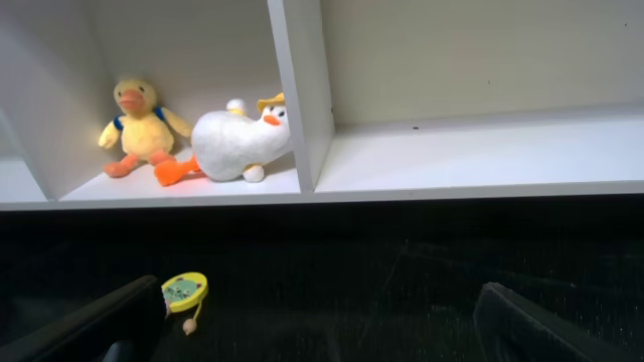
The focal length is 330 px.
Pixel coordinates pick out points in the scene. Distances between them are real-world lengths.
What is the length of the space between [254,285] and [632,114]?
48.4 cm

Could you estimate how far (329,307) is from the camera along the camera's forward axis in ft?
1.010

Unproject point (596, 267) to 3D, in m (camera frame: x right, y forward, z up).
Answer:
(0.255, 0.303, -0.078)

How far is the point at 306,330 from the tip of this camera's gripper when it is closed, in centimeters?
21.3

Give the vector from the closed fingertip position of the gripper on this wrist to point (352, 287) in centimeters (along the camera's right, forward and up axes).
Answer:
(3.2, 22.8, -7.2)

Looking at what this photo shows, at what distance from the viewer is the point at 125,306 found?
79 millimetres

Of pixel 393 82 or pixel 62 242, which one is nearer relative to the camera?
pixel 393 82

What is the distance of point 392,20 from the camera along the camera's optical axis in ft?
1.370

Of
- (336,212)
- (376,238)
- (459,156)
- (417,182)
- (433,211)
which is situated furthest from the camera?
(336,212)

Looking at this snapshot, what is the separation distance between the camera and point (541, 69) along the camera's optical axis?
1.368 feet

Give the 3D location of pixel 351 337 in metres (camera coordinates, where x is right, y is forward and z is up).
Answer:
(0.026, 0.277, -0.129)

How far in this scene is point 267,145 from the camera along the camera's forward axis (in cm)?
35.2

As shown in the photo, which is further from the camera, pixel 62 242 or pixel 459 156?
pixel 62 242

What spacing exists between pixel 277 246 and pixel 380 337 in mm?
173

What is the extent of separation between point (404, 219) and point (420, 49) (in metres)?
0.222

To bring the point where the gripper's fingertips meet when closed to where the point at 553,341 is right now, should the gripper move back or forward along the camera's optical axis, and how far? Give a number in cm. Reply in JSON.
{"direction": "back", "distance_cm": 3.4}

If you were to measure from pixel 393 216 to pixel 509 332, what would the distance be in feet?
1.130

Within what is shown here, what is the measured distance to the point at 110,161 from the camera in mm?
446

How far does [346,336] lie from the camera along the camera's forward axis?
0.278m

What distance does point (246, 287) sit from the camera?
34.8 centimetres

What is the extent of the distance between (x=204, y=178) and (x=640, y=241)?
45.5cm

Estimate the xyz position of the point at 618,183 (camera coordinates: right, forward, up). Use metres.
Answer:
(0.250, 0.274, 0.001)

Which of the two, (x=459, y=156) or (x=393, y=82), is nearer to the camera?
(x=459, y=156)

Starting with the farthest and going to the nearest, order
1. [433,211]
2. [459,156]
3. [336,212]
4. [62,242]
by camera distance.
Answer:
[62,242] > [336,212] > [433,211] > [459,156]

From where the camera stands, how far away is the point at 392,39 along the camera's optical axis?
42.7cm

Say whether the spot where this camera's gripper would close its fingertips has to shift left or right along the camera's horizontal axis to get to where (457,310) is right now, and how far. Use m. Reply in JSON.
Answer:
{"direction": "right", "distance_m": 0.119}

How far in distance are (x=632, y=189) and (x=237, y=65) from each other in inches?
17.29
